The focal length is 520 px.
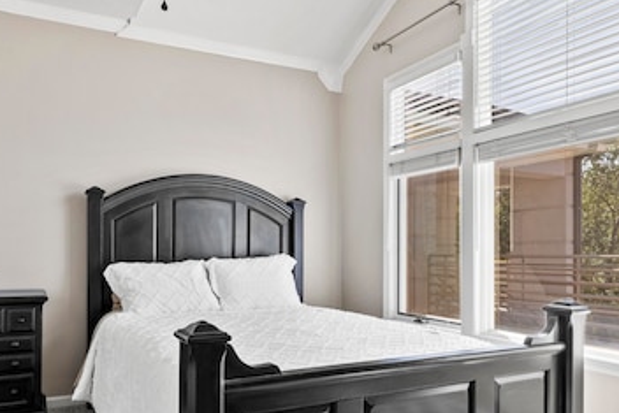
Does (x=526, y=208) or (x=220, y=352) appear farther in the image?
(x=526, y=208)

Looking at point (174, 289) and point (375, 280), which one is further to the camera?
point (375, 280)

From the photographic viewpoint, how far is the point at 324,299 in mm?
4690

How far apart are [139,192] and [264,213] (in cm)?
106

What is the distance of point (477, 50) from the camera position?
354 cm

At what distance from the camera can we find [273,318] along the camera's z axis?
3.07 m

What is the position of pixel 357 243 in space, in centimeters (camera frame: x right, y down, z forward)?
(41, 34, 463)

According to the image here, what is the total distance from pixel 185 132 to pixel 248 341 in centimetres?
230

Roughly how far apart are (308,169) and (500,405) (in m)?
2.95

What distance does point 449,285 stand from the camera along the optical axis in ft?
12.5

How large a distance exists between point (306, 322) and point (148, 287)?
3.80 ft

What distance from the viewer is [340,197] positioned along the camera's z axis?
16.0ft

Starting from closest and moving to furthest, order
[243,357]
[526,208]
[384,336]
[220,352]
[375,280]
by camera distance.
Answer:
[220,352] < [243,357] < [384,336] < [526,208] < [375,280]

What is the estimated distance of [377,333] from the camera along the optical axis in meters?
2.63

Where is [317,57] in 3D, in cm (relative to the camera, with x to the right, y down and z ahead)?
(5, -131, 477)

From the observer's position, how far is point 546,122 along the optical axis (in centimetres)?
310

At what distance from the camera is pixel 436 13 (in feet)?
12.6

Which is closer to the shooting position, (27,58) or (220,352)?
(220,352)

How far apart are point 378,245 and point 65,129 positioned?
2602mm

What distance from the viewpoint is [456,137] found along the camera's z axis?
3690 mm

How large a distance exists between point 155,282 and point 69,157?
3.78ft

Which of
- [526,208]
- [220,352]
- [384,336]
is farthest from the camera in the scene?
[526,208]

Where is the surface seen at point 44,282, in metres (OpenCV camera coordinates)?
(-1.90, 0.54, 3.50)
